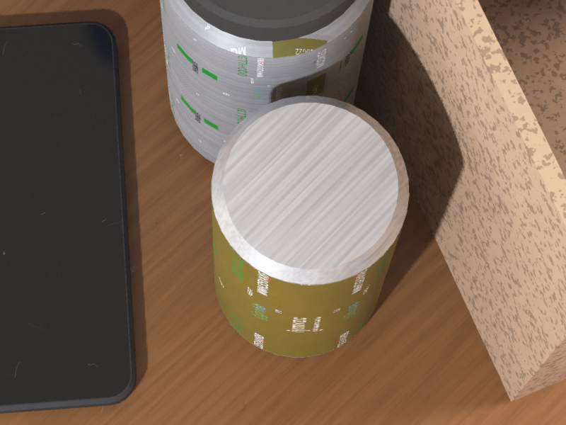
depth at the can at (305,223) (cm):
57
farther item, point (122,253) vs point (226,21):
point (122,253)
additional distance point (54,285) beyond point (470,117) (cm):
10
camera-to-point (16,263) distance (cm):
68
